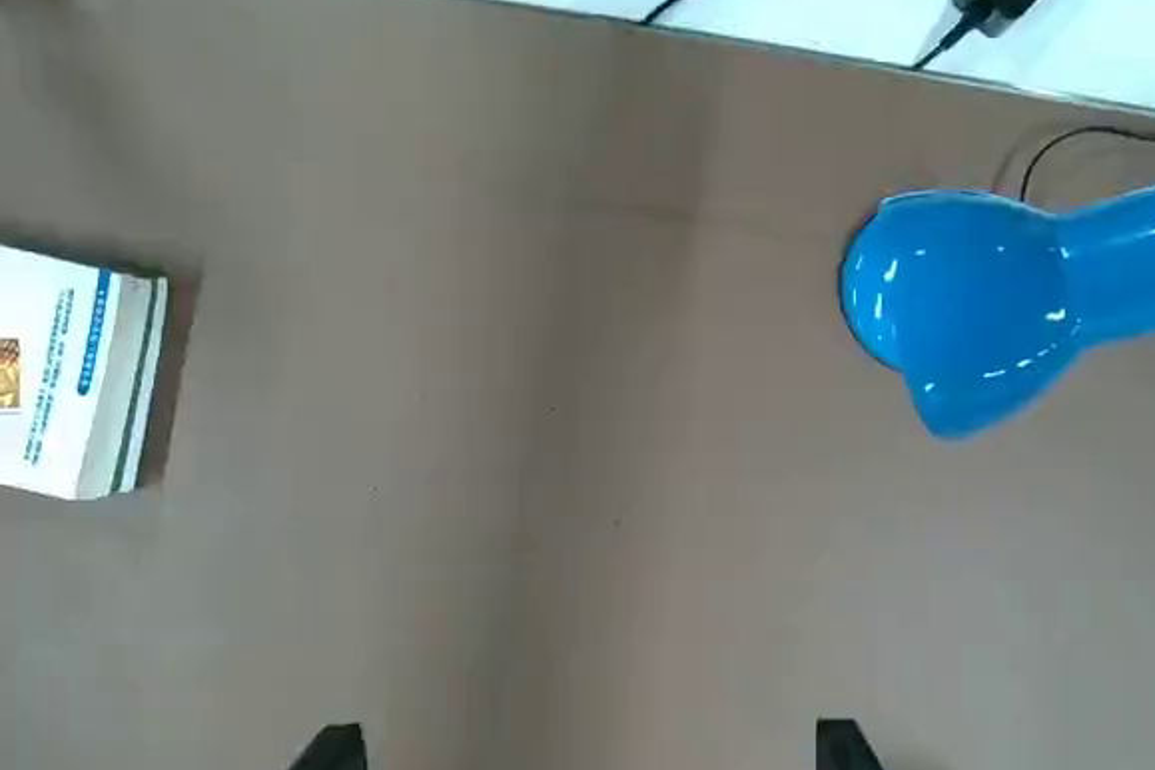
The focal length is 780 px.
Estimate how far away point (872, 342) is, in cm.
60.0
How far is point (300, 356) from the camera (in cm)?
60.5
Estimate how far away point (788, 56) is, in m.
0.596
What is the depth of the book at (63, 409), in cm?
56.4
